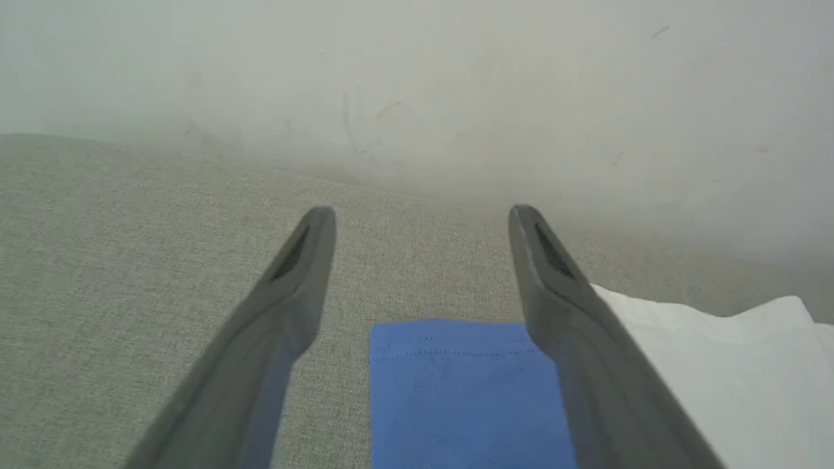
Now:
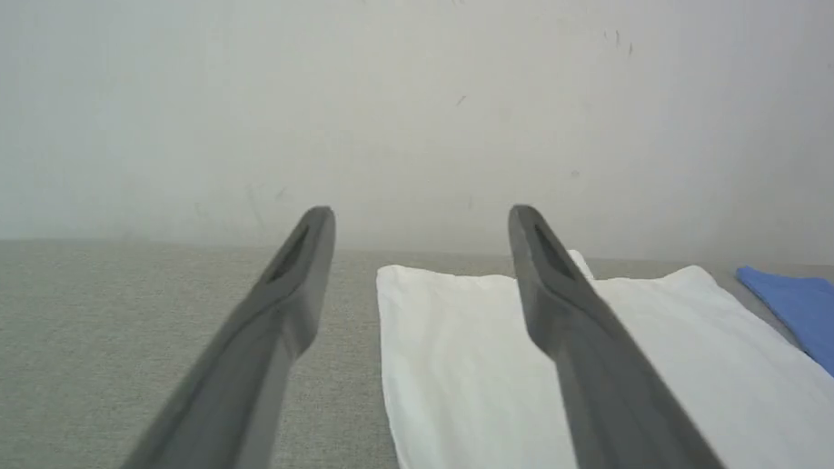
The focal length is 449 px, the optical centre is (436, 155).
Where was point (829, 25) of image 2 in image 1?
out of view
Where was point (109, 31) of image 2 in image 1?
out of view
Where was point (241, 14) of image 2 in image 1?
out of view
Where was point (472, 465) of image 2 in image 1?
out of view
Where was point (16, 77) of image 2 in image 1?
out of view
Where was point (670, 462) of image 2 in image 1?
on the gripper
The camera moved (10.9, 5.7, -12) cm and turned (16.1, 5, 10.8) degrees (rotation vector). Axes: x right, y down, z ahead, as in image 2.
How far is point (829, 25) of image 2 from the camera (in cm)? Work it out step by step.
Same point in image 1: out of view, so can't triangulate
Depth ≈ 49.5 cm
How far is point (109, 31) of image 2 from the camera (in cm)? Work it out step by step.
Same point in image 1: out of view, so can't triangulate
Depth ≈ 44.5 cm
